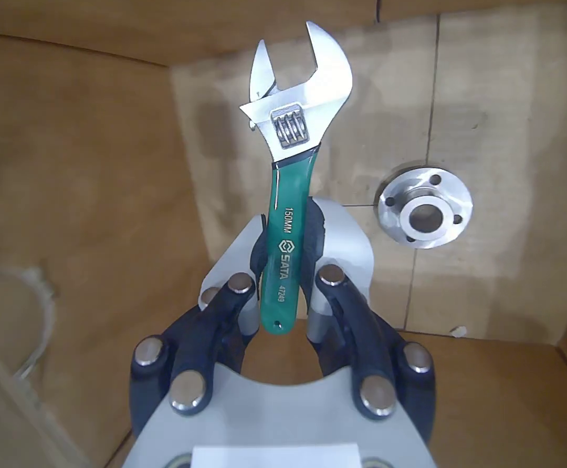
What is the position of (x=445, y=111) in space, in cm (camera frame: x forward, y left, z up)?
(13.5, -9.3, 7.0)

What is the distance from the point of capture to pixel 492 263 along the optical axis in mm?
162

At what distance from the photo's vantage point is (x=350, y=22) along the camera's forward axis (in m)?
0.122

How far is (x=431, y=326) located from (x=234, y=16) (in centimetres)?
24.0

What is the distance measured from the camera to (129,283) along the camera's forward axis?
0.484 ft

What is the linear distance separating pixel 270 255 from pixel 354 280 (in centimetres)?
4.4

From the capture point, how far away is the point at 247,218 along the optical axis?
20.7 cm

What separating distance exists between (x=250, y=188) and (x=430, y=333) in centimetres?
18.5

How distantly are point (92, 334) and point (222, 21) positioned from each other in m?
0.166

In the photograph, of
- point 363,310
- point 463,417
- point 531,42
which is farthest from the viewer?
point 463,417

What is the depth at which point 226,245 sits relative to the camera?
223mm

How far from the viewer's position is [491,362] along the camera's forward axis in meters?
0.170

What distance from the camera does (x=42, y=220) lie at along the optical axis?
0.343 feet

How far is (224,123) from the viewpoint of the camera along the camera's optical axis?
0.178 metres

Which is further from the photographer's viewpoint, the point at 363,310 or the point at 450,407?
the point at 450,407

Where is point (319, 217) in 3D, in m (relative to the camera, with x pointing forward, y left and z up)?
(0.109, -0.015, 0.007)

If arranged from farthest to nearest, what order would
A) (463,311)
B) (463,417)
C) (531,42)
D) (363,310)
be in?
(463,311) → (463,417) → (531,42) → (363,310)

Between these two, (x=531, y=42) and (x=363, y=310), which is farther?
(x=531, y=42)

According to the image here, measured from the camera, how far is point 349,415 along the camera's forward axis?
0.055 metres

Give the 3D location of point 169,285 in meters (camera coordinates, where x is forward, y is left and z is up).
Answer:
(0.180, 0.081, -0.036)

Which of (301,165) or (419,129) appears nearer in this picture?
(301,165)

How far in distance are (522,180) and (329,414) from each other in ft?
0.557
